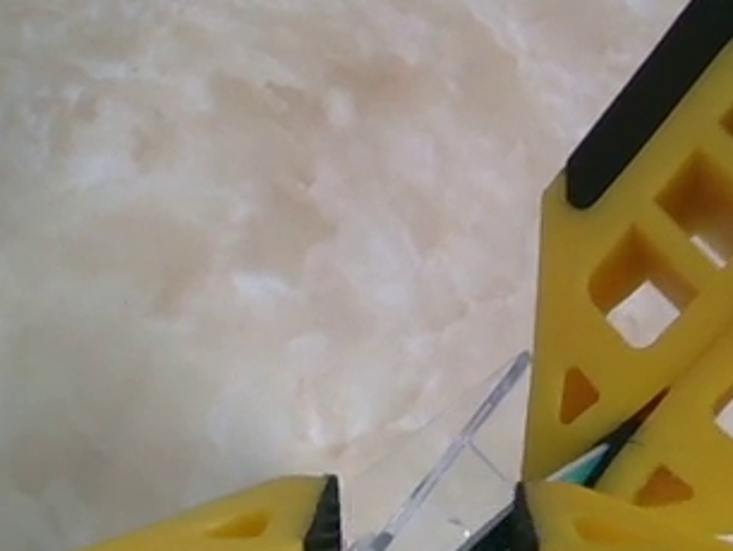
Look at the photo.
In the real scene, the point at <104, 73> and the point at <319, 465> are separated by 0.134 meters, point to point.
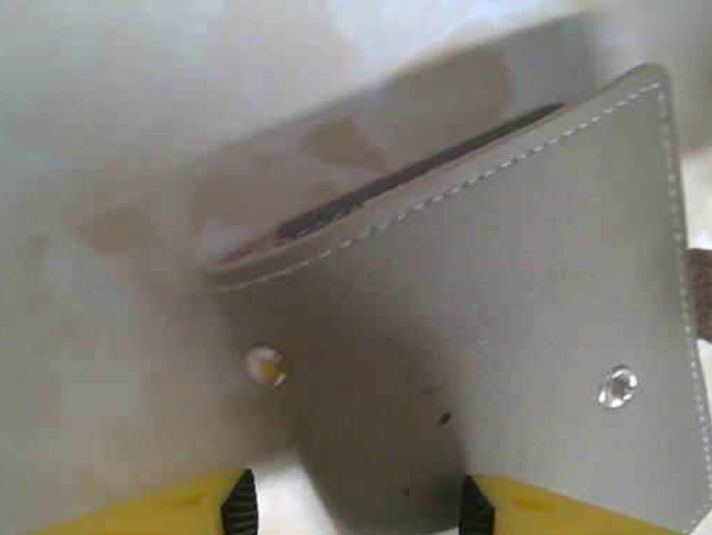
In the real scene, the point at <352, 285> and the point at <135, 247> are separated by 0.033 meters, point to point.
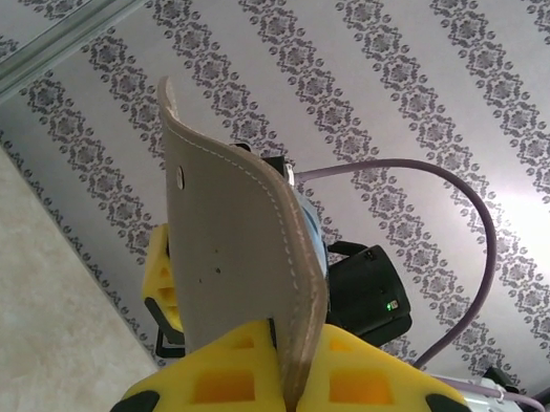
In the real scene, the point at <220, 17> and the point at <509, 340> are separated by 0.775 meters, point to point.
